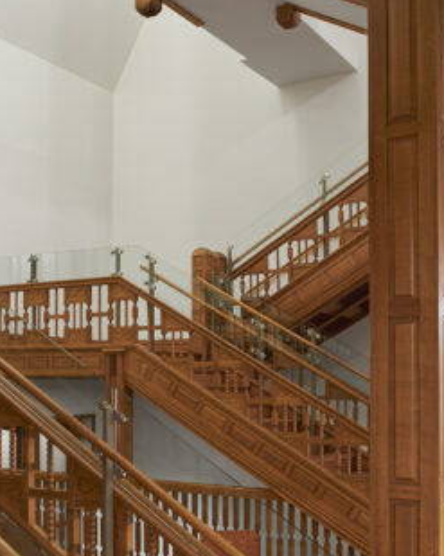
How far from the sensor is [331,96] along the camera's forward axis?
1080cm

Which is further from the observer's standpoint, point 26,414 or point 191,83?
point 191,83

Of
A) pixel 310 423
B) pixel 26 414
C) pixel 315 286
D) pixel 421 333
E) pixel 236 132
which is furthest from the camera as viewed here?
pixel 236 132

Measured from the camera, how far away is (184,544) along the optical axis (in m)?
3.30

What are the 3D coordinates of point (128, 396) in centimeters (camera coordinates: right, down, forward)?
(-87, 111, 729)

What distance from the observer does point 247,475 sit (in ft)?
23.1

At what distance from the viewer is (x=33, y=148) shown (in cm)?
1077

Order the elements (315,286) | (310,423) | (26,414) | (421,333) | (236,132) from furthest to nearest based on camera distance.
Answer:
(236,132) > (315,286) > (310,423) > (26,414) > (421,333)

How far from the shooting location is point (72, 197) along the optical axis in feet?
37.6

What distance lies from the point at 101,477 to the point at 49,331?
4323mm

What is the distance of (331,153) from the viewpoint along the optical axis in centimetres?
1074

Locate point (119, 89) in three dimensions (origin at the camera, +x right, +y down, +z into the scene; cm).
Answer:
(-159, -286, 1234)

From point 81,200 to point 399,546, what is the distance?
30.7ft

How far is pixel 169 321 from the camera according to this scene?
7.55 m

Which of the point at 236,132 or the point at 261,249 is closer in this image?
the point at 261,249

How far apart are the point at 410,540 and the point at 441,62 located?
5.79ft

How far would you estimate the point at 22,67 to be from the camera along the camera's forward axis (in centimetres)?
1062

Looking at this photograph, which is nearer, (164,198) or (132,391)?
(132,391)

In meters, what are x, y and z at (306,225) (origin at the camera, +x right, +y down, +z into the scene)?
(0.91, -0.55, 8.82)

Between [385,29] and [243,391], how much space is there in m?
4.51

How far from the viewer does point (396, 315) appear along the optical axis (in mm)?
2987

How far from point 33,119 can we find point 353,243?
5.02m

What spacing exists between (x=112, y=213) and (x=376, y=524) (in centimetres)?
971
